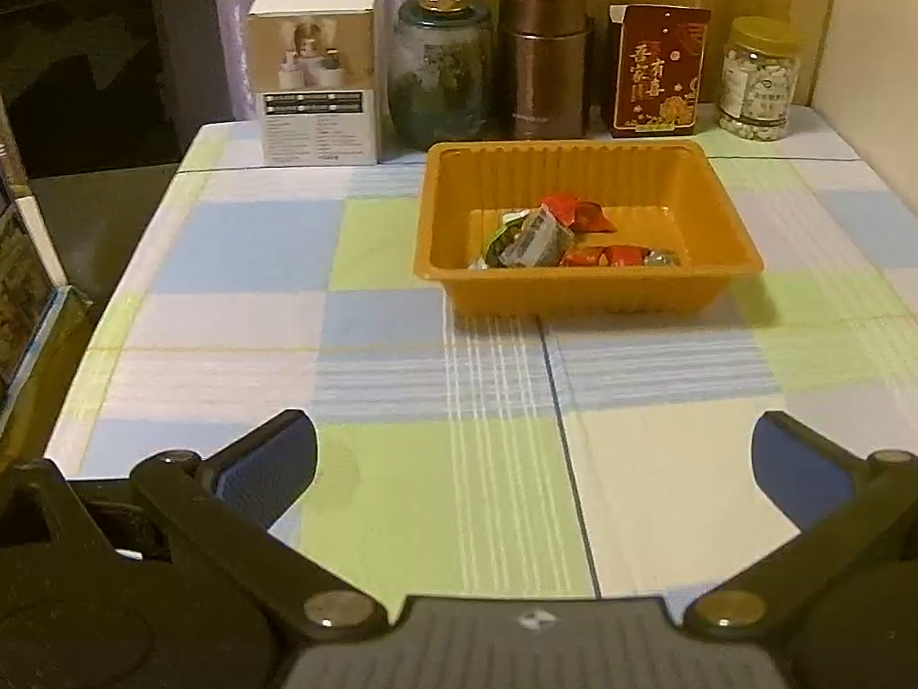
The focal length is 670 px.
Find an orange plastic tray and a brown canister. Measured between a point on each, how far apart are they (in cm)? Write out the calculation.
Orange plastic tray: at (660, 189), depth ≈ 68.1 cm
Brown canister: at (545, 28), depth ≈ 70.6 cm
Gap across the image ≈ 21.6 cm
Depth gap = 70.6 - 68.1 = 2.5 cm
Total distance = √(gap across the image² + depth gap²) = √(21.6² + 2.5²) = 21.7 cm
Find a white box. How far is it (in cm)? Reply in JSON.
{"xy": [311, 36], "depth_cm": 63.6}
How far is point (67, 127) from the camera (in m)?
0.829
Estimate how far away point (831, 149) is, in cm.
81.9
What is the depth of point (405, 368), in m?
0.501
